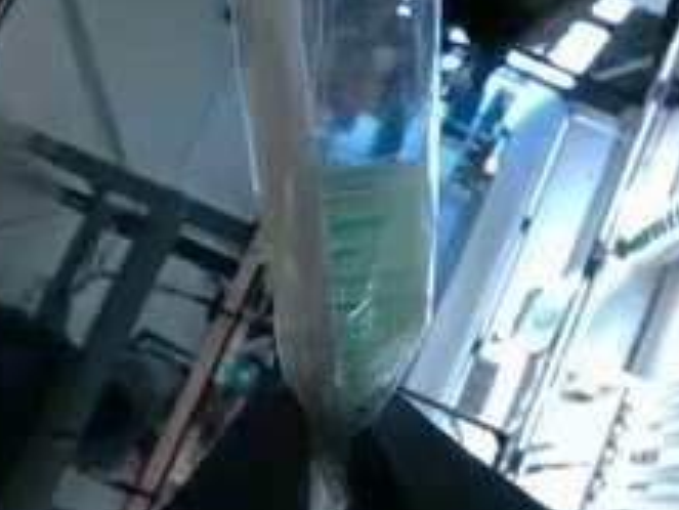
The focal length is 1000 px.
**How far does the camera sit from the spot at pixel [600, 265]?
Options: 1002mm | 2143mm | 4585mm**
4585mm

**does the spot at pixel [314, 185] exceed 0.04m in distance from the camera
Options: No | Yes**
Yes

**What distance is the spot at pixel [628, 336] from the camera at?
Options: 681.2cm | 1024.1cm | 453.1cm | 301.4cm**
453.1cm

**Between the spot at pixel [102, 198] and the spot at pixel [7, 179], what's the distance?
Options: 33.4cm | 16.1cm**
33.4cm

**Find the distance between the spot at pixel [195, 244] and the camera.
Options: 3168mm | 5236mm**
3168mm

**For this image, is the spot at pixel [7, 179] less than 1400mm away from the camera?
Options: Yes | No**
No

